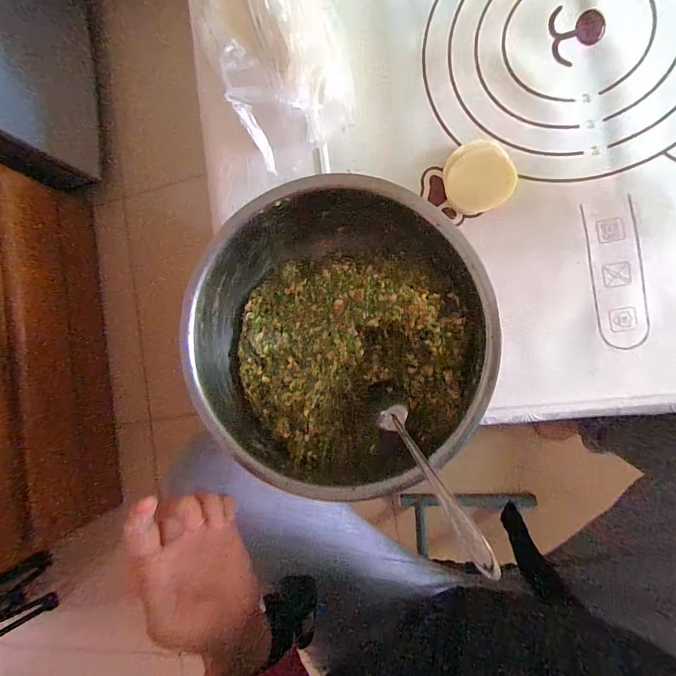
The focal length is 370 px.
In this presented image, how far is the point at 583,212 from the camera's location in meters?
0.336

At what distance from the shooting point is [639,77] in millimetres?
325

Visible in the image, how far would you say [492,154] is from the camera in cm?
34.0

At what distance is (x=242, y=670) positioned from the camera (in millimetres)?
326

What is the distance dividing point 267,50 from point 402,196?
0.739ft

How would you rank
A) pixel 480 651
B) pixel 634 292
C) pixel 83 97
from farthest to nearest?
pixel 83 97 > pixel 480 651 > pixel 634 292

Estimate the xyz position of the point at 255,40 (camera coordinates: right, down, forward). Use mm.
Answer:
(-83, -297, 368)

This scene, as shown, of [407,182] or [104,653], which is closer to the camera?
[407,182]

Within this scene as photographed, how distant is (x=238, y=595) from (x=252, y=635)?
0.294 feet

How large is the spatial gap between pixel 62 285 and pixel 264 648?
97.0cm

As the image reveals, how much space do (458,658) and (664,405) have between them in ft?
1.107

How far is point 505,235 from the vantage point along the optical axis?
355 millimetres

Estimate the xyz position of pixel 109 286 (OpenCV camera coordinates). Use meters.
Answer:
(-0.639, -0.144, 1.028)

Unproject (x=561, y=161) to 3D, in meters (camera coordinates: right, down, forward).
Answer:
(0.209, -0.165, 0.344)

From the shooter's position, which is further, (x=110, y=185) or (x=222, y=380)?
(x=110, y=185)

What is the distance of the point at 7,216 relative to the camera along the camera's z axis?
76.9 cm

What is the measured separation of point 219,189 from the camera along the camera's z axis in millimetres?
442

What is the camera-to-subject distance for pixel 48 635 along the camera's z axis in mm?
1282

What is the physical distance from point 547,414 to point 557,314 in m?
0.096

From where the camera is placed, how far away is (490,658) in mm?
393

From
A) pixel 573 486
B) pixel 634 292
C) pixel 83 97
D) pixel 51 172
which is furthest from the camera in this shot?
pixel 83 97

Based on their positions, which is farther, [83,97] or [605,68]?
[83,97]

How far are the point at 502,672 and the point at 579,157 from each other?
0.520 meters
